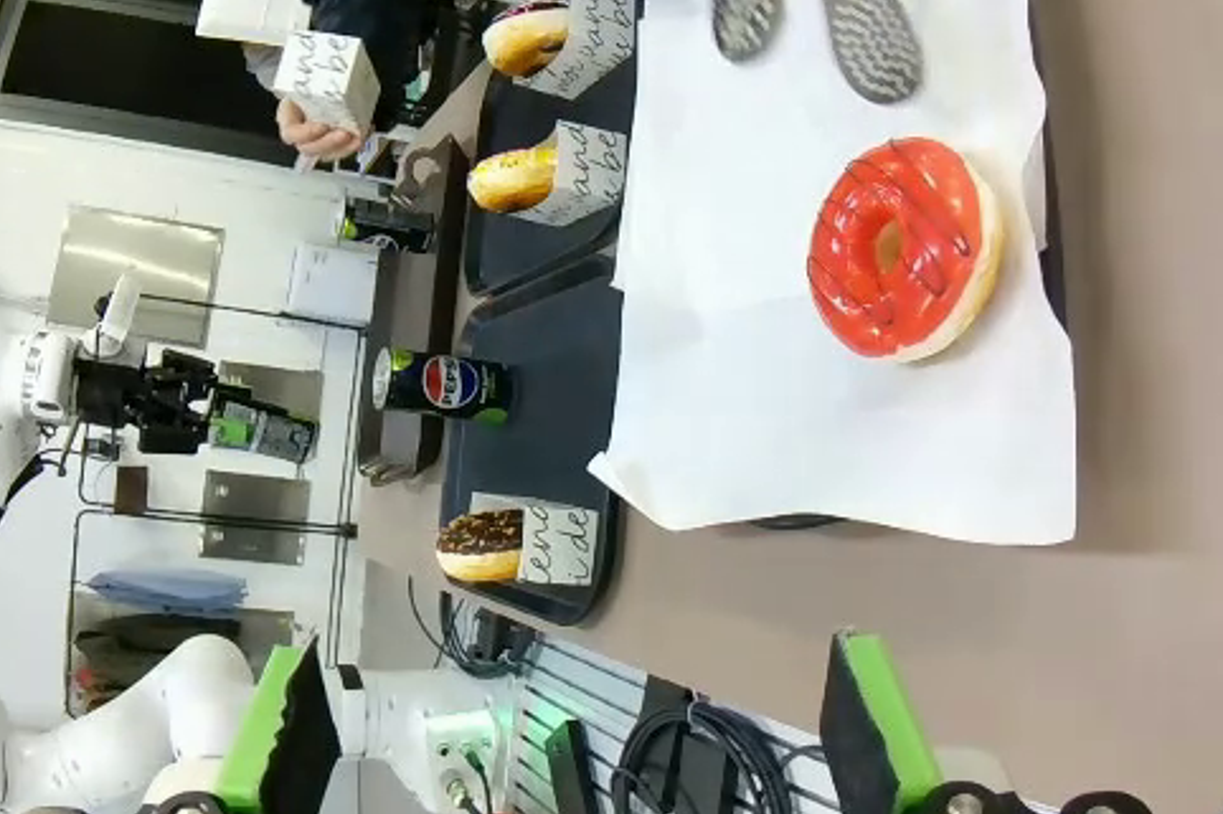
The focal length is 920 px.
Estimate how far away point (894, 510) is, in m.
0.350
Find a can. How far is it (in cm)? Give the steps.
Position in the image: (442, 386)
Edges: (373, 377), (511, 394)
Span in the image = √((511 − 373)² + (394 − 377)²) = 139 px
Actual span ≈ 11.9 cm
Depth = focal length × actual span / span in the image = 920 × 11.9 / 139 = 78.8 cm
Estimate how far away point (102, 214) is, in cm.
336.9
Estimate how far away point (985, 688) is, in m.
0.318
